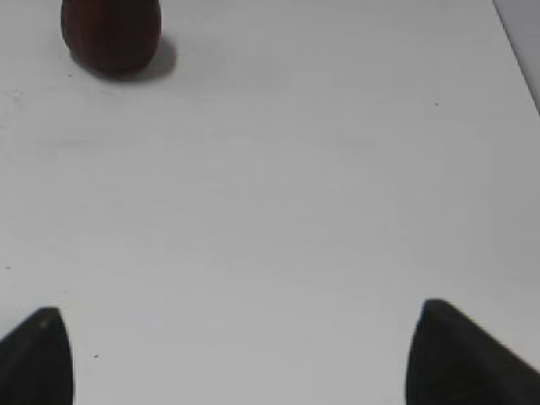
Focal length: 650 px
the depth at the point at (32, 114) (inches)?
Approximately 17.2 inches.
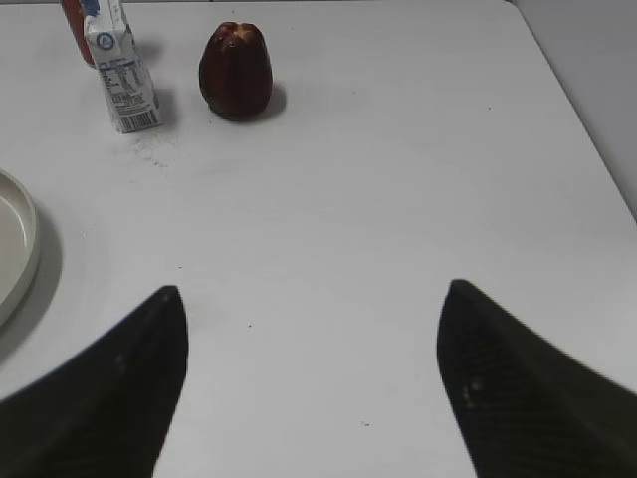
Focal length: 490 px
the depth at the point at (435, 16) (inches)?
Approximately 21.8 inches.
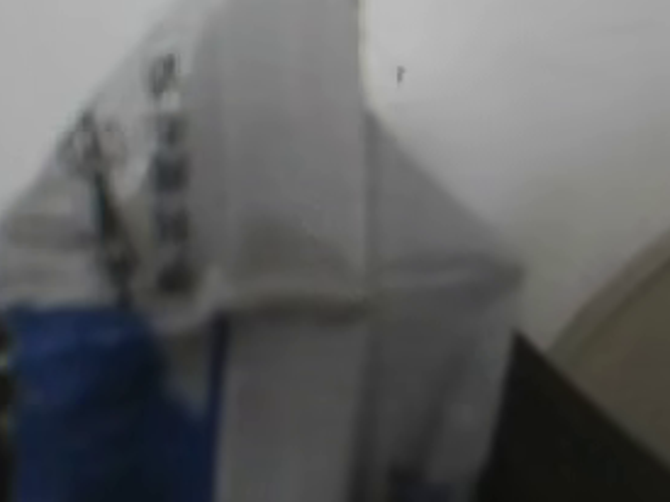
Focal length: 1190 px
the depth at the point at (164, 439) (inches)?
Approximately 2.8 inches.
